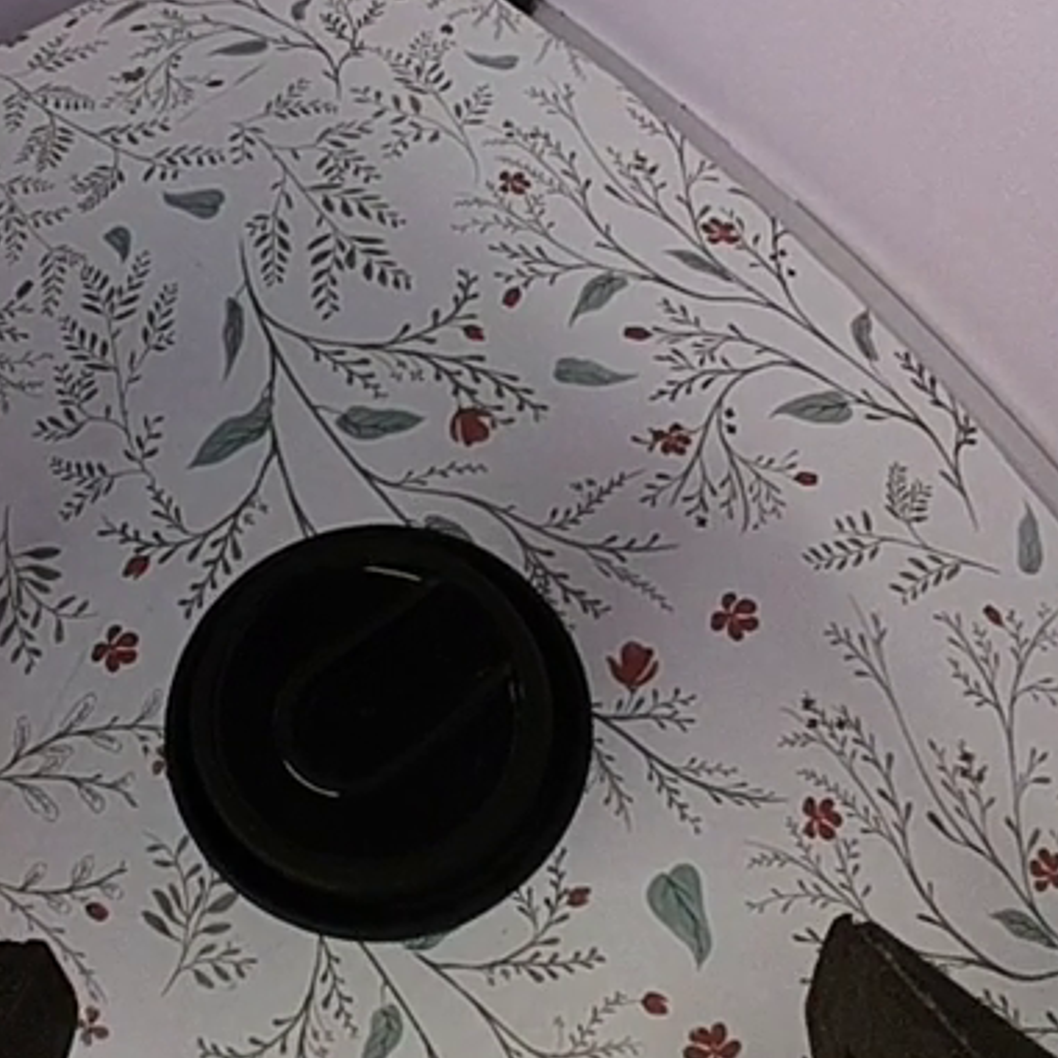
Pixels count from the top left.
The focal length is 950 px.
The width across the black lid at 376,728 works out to 0.087 metres.
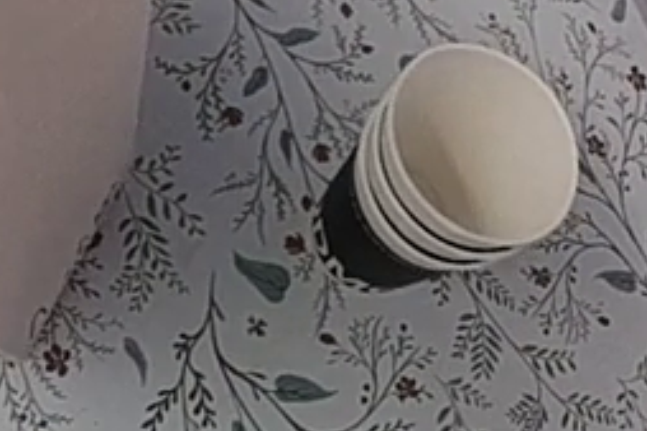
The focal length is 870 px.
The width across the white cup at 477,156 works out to 0.087 metres.
